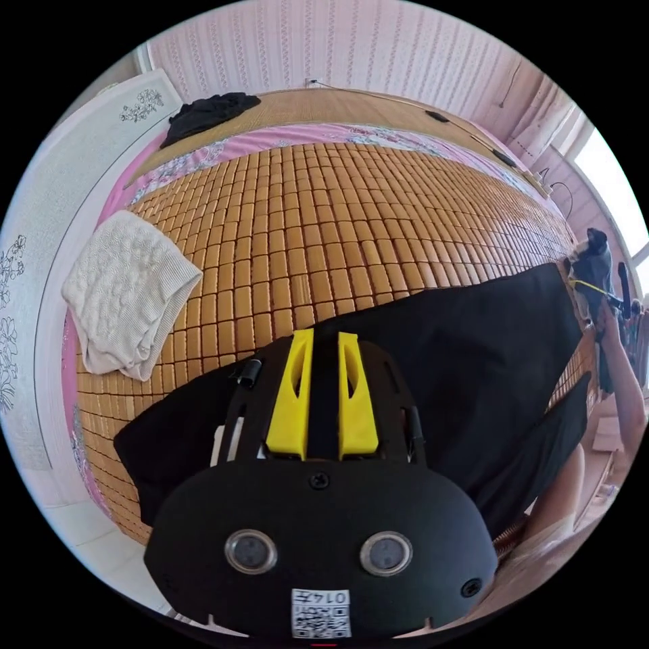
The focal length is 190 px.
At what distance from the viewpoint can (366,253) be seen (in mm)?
261

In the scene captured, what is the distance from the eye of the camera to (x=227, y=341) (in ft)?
0.721

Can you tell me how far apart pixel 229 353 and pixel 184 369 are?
0.237 feet

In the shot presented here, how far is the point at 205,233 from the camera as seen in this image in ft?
0.845

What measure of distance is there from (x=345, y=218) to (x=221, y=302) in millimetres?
228

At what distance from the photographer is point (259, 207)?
274 mm

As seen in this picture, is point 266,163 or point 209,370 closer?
point 209,370

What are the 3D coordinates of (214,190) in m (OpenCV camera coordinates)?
(-0.230, -0.285, 0.286)

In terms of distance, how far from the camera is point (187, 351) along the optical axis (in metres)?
0.213

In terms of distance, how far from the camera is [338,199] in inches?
11.29

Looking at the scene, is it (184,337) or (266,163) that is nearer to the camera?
(184,337)

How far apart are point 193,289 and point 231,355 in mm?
119

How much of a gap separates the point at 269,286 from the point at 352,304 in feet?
0.364

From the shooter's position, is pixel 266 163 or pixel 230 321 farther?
pixel 266 163

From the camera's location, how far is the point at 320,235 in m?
0.264

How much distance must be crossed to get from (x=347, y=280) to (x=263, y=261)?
0.120 m

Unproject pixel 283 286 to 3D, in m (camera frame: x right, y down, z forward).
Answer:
(-0.056, -0.058, 0.241)

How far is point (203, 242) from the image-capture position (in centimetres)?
25.3

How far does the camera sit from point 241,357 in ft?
0.701

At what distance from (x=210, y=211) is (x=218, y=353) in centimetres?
26.4

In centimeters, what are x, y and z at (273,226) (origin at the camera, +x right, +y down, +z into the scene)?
(-8.3, -16.2, 26.4)
